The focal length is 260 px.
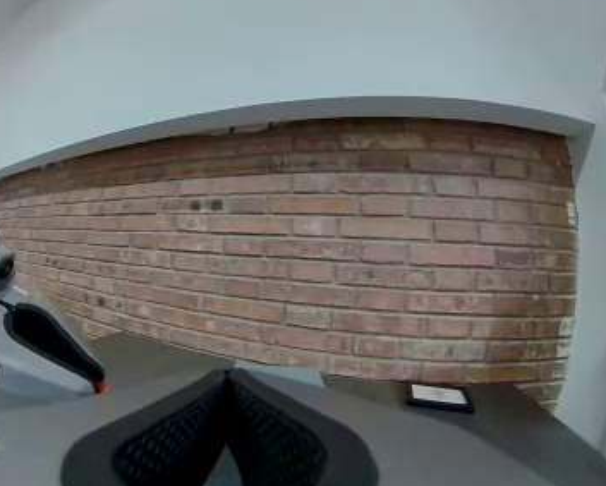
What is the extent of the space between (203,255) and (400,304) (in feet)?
1.80

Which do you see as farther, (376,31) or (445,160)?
(445,160)

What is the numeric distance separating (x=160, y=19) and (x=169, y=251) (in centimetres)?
82.1

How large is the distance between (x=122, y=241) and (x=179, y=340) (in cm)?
40.5

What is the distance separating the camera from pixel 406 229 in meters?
0.67

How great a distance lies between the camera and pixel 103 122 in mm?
637

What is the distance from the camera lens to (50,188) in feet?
2.71

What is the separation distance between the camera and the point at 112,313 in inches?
28.93

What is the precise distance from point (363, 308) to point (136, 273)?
70.4 cm

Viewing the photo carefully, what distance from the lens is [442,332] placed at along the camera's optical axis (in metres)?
0.64

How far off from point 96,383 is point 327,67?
71.4 centimetres

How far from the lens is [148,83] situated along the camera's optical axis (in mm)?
623

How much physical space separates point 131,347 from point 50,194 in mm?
886

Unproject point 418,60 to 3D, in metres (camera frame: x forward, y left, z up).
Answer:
(0.548, -0.293, 0.419)

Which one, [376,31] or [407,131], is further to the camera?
[407,131]

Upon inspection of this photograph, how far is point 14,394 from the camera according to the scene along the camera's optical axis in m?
0.08

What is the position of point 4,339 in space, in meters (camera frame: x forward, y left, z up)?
(0.092, 0.189, -0.067)

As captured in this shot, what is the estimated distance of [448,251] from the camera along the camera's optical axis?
25.56 inches

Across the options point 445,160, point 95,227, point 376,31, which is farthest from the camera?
point 95,227

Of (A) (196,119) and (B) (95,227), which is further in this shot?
(B) (95,227)

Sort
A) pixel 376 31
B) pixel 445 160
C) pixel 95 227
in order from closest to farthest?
1. pixel 376 31
2. pixel 445 160
3. pixel 95 227

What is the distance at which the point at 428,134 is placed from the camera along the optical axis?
26.44 inches

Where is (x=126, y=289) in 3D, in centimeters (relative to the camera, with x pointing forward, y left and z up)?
(73.6, 59.1, -16.4)
